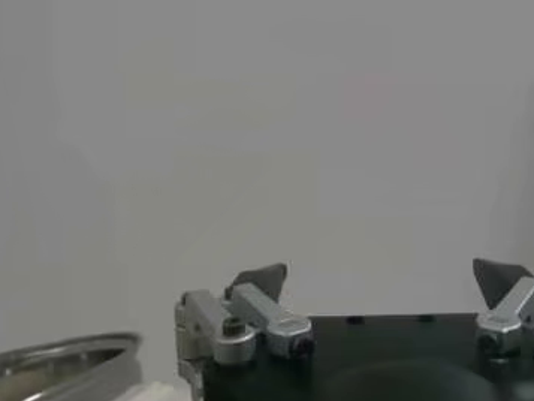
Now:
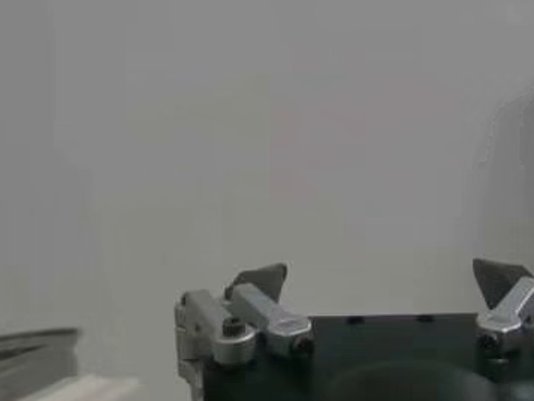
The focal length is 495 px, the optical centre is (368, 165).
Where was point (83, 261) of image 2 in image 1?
[133, 260]
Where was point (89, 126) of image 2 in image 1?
[128, 128]
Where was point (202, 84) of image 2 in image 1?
[236, 78]
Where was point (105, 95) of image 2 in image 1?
[142, 95]
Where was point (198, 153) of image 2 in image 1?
[236, 148]
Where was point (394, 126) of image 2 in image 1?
[431, 108]
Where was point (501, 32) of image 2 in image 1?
out of view
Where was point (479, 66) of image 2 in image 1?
[515, 40]
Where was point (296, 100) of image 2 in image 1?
[331, 88]
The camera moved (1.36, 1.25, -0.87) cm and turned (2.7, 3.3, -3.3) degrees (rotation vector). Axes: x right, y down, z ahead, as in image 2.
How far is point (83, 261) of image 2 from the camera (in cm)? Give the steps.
In image 1: (133, 260)
Lens distortion: small
Corrected for the turn = (133, 260) rotated by (-2.7, -3.3, 3.3) degrees = (88, 273)
Shift in y = 273 − 261 = 12 px
Pixels from centre = 273 − 165 = 108 px
Depth = (focal length × move down − pixels from centre × move ahead) ÷ shift = (495 × 1.25 − 108 × (-0.87)) ÷ 12 = (618.75 − (-93.96)) ÷ 12 = 712.71 ÷ 12 = 59.4 cm
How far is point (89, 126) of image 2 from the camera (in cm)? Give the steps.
In image 1: (128, 128)
Lens distortion: small
Corrected for the turn = (128, 128) rotated by (-2.7, -3.3, 3.3) degrees = (95, 136)
Shift in y = 136 − 126 = 10 px
Pixels from centre = 136 − 165 = -29 px
Depth = (focal length × move down − pixels from centre × move ahead) ÷ shift = (495 × 1.25 − (-29) × (-0.87)) ÷ 10 = (618.75 − 25.23) ÷ 10 = 593.52 ÷ 10 = 59.4 cm
